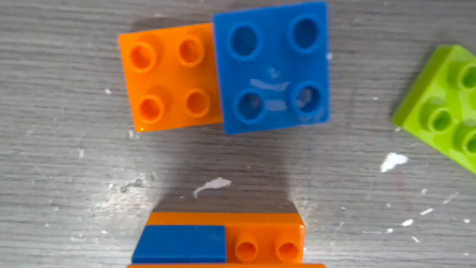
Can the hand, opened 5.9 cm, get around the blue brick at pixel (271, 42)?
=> Yes.
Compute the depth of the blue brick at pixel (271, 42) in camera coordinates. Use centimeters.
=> About 8 cm.
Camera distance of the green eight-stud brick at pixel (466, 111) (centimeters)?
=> About 10 cm.
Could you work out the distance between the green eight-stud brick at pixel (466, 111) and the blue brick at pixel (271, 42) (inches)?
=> About 3 in.
